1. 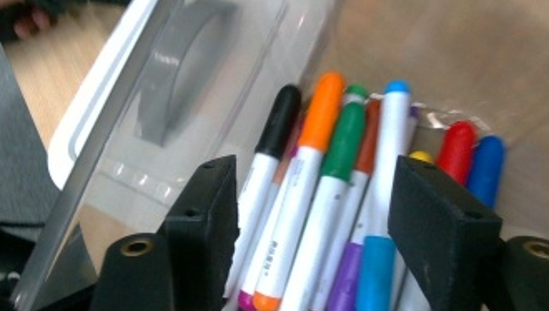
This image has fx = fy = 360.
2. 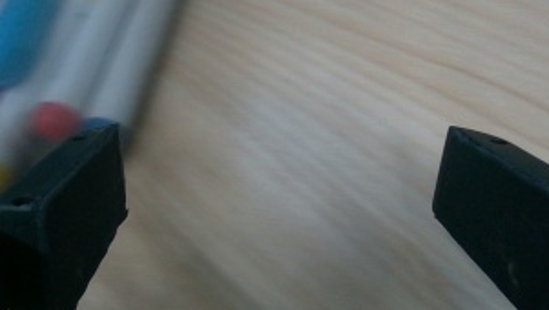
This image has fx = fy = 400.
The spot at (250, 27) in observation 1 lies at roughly 27.7 cm from the camera.
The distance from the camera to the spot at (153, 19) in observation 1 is 13.5 cm.
